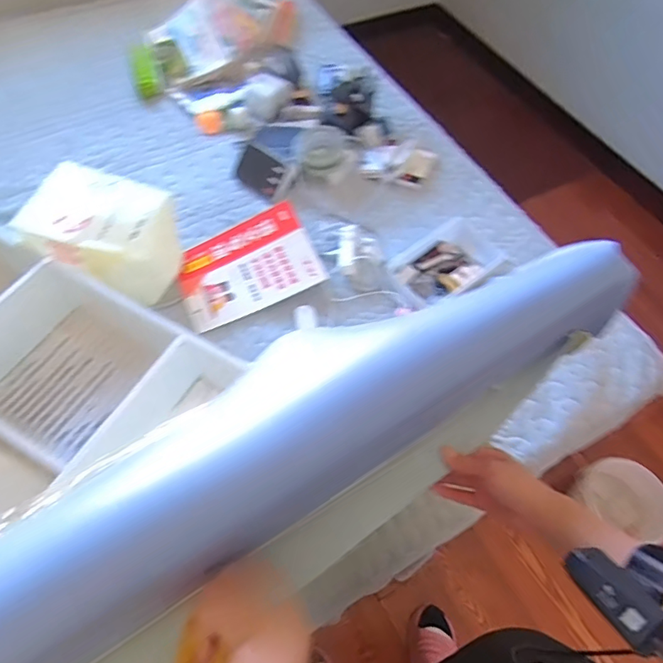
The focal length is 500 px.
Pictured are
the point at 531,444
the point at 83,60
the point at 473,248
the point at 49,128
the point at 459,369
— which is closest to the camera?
the point at 459,369

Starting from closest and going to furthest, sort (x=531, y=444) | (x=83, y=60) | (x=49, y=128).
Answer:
(x=531, y=444), (x=49, y=128), (x=83, y=60)

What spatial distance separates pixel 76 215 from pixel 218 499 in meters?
0.61

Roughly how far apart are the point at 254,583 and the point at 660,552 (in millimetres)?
314

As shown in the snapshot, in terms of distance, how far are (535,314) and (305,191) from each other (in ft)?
2.46

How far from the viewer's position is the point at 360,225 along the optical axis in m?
1.16

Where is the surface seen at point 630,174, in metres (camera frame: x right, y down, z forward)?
(1.107, -0.579, 1.831)

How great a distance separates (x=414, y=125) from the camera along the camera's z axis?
1.31m

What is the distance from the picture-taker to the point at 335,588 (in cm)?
80.6

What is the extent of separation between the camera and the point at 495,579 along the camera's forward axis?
1166 millimetres

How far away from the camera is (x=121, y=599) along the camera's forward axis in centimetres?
54.4

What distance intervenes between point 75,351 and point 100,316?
0.264ft

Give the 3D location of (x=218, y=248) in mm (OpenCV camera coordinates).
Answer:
(-245, -178, 1069)

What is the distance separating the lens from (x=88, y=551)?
53.7cm

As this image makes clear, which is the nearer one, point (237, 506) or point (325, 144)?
point (237, 506)

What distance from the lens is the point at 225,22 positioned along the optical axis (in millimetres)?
1374

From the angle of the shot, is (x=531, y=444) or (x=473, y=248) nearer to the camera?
(x=531, y=444)

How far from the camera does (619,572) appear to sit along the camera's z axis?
366mm

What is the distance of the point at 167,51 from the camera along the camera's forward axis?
4.549 ft

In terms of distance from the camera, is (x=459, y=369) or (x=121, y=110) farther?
(x=121, y=110)

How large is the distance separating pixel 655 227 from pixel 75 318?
178.1 cm

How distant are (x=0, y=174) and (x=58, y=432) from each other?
67.1 centimetres

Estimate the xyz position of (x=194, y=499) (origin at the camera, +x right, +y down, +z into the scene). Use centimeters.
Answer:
(-17.3, 21.1, 62.3)
